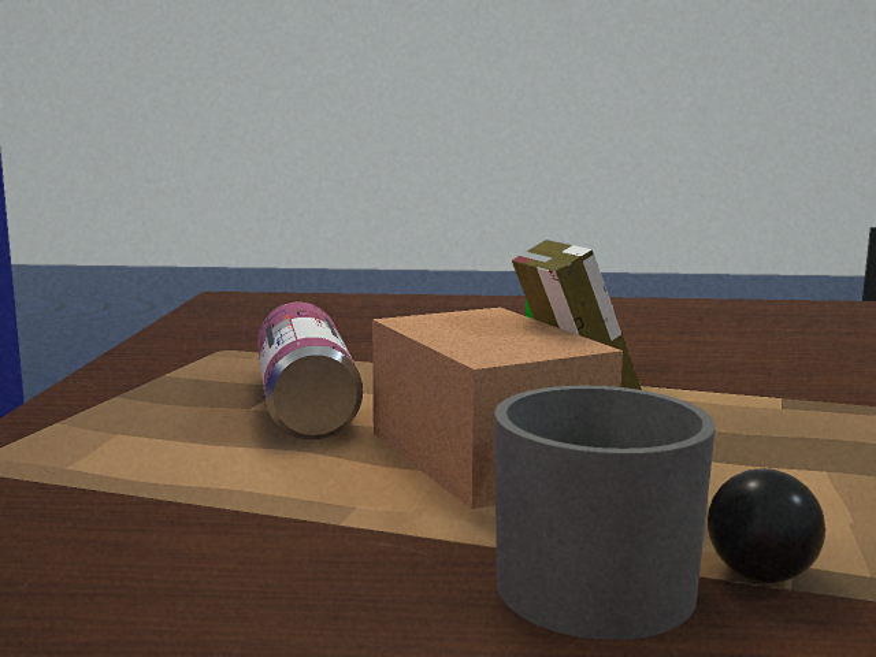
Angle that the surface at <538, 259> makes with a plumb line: 64 deg
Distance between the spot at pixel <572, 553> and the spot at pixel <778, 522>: 82 mm
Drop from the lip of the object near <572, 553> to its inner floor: 64 mm
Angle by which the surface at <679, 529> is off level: 88 deg
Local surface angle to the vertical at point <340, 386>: 0 deg
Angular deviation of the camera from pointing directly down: 77 deg
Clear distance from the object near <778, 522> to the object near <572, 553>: 7 mm
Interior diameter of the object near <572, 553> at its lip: 70 mm
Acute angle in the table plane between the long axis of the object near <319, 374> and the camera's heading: 12 deg
